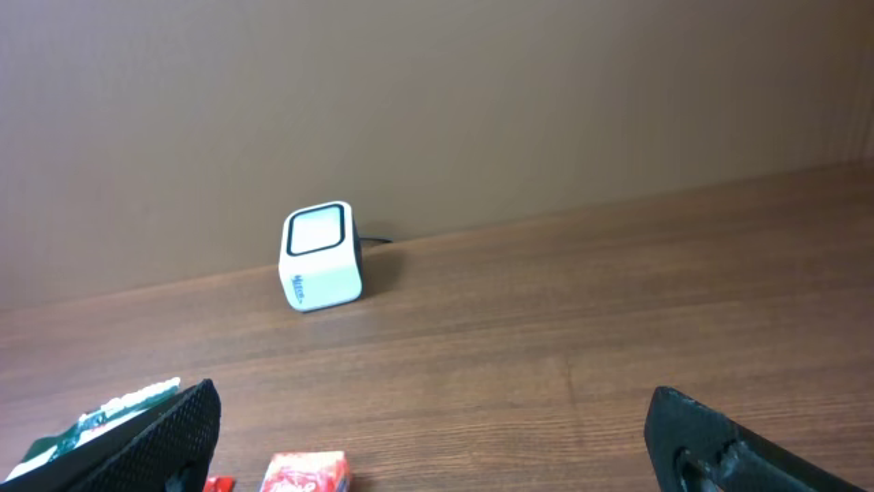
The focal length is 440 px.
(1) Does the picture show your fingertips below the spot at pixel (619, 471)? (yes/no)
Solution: No.
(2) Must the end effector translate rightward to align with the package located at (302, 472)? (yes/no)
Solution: no
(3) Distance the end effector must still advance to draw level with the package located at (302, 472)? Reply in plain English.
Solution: Along where the gripper points, the separation between its tips and the package located at (302, 472) is 0.111 metres.
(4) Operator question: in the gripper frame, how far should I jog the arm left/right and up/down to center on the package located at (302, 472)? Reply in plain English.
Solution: To center the package located at (302, 472) on the tool axis, the gripper moves 0.079 metres left and 0.162 metres down.
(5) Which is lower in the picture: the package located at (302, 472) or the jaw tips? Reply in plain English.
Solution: The package located at (302, 472) is lower in the picture.
